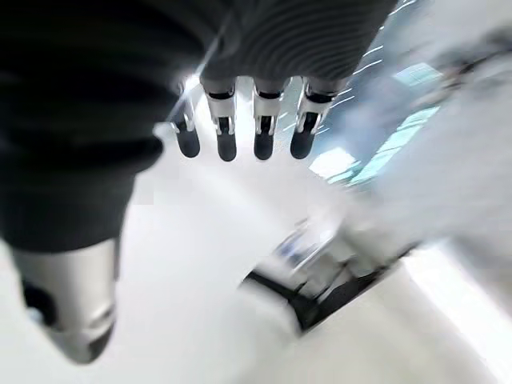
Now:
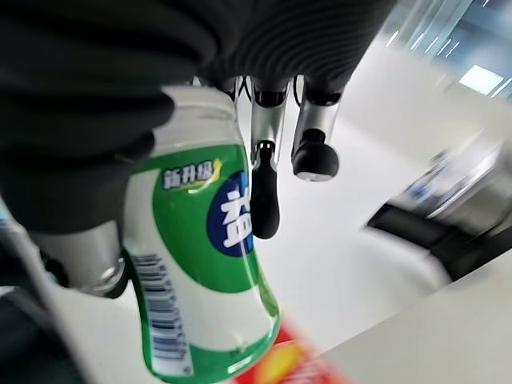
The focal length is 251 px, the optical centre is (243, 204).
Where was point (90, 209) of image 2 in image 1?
on the gripper
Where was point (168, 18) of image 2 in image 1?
on the gripper
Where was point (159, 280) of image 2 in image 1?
out of view
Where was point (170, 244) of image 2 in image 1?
out of view
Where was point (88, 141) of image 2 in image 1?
on the gripper
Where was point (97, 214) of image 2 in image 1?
on the gripper
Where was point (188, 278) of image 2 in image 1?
out of view
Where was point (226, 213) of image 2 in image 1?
out of view
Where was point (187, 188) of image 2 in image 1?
out of view
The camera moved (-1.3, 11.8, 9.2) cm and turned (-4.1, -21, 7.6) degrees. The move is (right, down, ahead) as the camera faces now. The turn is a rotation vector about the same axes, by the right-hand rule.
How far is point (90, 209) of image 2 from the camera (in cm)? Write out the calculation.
In image 1: it moves with the camera, so can't triangulate
Depth by eye ≈ 6.3 cm
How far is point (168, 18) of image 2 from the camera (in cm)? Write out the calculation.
In image 1: it moves with the camera, so can't triangulate
Depth by eye ≈ 4.5 cm
